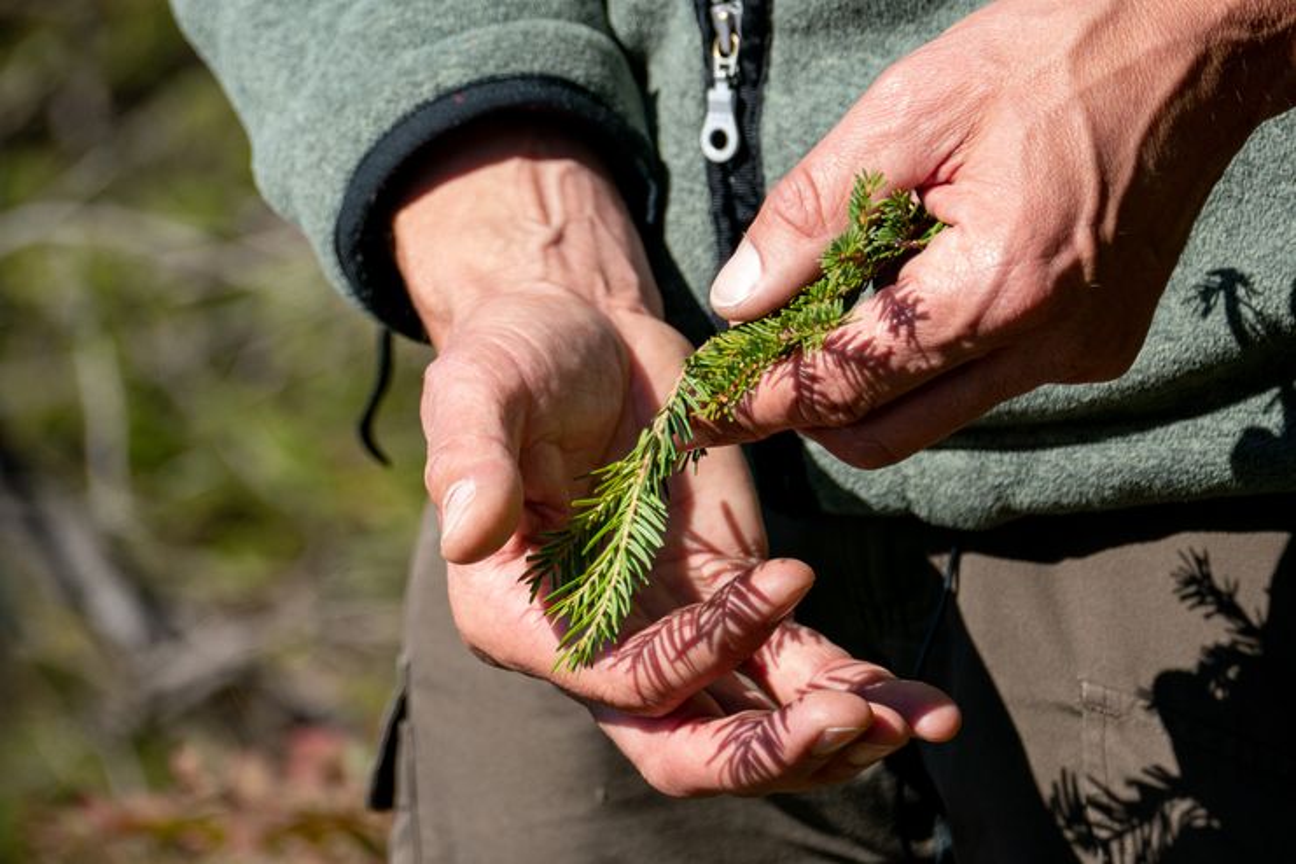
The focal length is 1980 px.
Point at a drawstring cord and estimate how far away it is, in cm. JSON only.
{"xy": [376, 397], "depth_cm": 54.9}
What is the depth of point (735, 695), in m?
0.421
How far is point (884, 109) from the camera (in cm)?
37.8
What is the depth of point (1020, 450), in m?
0.450
